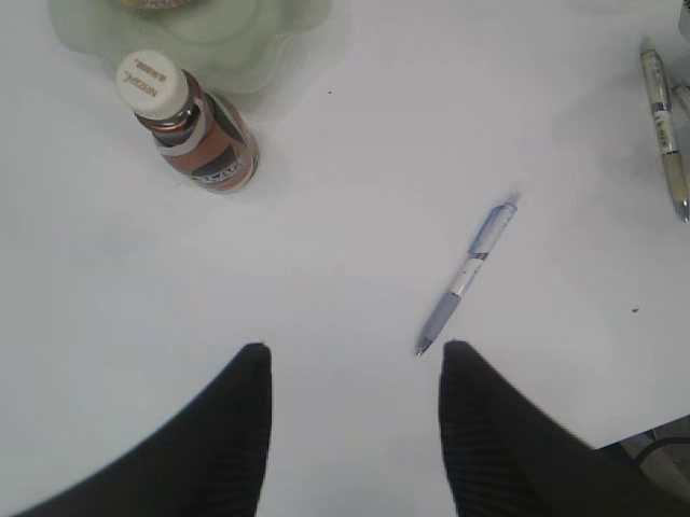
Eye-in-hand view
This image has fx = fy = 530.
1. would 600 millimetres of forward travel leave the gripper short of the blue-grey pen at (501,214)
nope
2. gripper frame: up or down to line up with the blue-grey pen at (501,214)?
down
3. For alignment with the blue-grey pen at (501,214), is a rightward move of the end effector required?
yep
